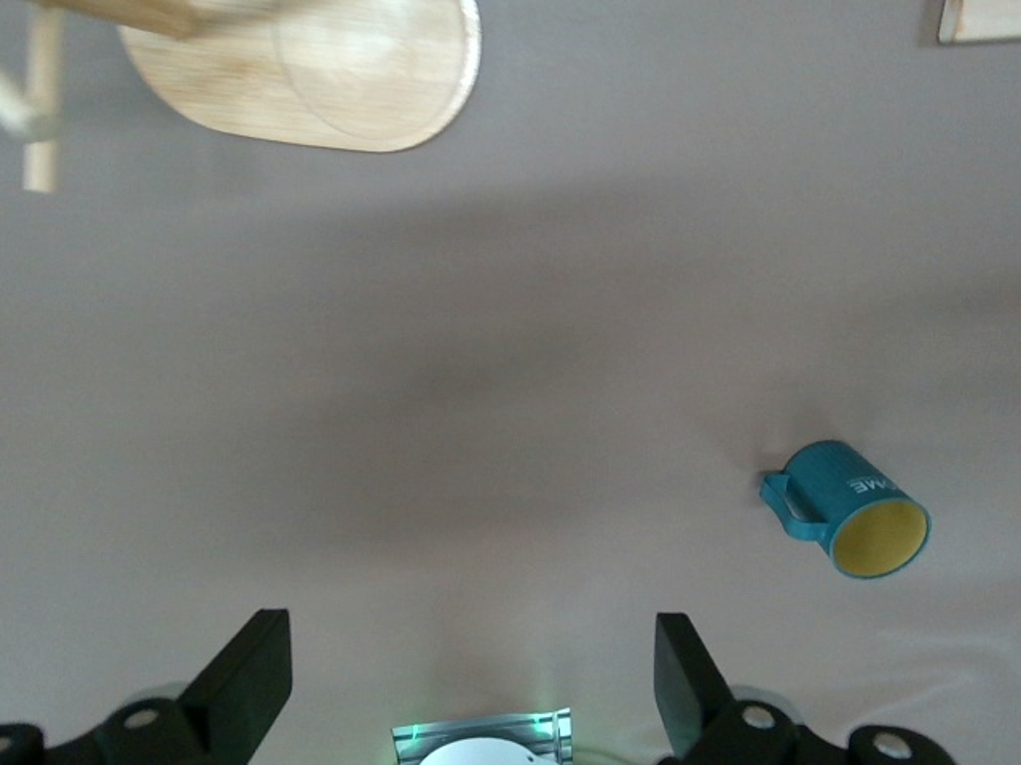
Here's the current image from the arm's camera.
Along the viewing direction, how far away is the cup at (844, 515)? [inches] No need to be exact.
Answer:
The camera is 19 in from the cup at (844, 515).
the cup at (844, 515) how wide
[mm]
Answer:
Maybe 79 mm.
